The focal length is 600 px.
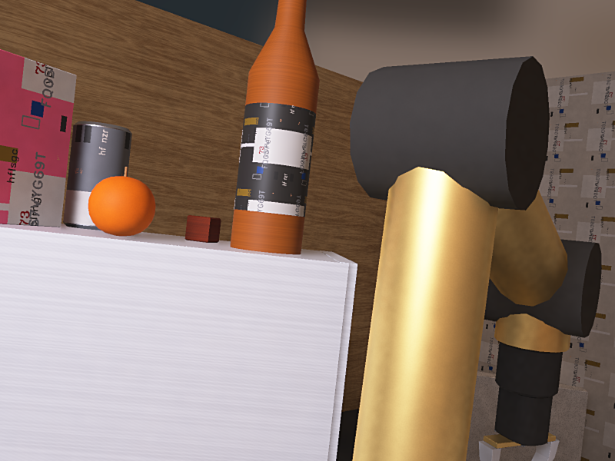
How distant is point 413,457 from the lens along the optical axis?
398 millimetres

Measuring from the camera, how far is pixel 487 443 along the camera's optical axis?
67.3cm

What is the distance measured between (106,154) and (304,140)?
23.4 centimetres

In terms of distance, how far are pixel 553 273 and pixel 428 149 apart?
26.4 cm

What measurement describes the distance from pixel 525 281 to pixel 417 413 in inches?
9.47

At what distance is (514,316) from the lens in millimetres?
657

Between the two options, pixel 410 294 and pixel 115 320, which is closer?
pixel 410 294

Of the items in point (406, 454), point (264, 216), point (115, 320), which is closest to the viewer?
point (406, 454)

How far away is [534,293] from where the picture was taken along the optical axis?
608 mm

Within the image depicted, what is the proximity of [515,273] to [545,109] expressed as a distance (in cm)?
18.1

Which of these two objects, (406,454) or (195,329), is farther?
(195,329)

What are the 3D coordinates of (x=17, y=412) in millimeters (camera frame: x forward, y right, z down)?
(542, -264, 166)

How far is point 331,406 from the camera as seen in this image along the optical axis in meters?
0.562

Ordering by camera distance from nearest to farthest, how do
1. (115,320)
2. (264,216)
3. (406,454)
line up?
(406,454) < (115,320) < (264,216)

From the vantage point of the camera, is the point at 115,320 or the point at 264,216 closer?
the point at 115,320

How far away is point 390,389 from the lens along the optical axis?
40.7cm

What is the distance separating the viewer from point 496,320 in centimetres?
68.6

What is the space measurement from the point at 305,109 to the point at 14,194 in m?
0.305

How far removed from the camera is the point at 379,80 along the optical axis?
43.7 cm

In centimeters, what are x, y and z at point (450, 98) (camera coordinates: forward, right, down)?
(39.4, 9.5, -8.7)

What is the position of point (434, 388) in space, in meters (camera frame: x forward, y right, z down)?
(0.399, 0.085, 0.106)

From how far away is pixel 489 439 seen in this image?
0.672 metres

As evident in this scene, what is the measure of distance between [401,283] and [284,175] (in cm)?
22.9
